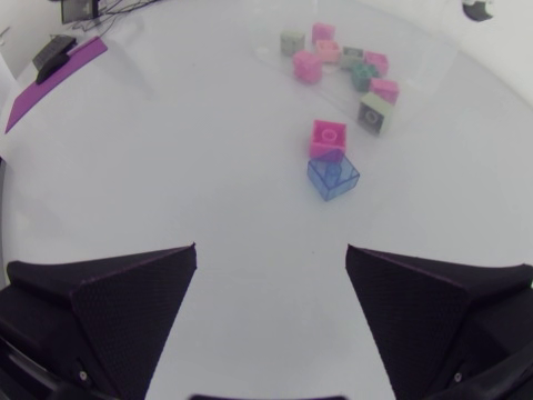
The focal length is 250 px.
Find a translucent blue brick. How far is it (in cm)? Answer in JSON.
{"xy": [334, 176], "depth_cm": 19.7}
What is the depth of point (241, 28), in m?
0.41
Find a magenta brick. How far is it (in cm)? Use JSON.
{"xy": [327, 142], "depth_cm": 22.1}
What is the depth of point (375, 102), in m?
0.23
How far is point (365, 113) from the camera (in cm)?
23.3
